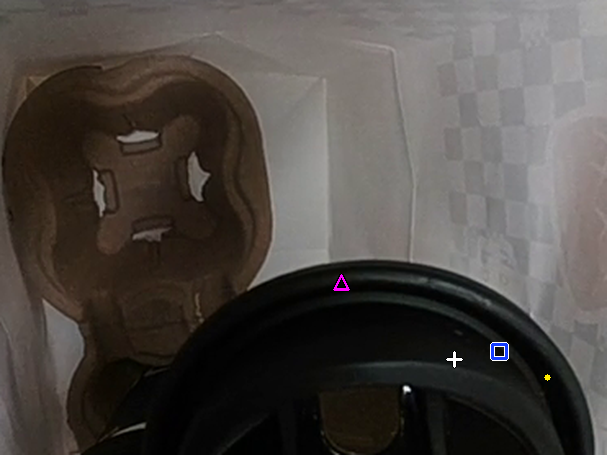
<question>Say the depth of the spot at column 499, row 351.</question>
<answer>Approximately 3.5 in</answer>
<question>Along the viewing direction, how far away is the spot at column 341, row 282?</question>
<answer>Approximately 3.6 in</answer>
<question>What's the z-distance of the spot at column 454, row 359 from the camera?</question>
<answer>Approximately 3.2 in</answer>
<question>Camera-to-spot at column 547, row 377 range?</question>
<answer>Approximately 3.6 in</answer>
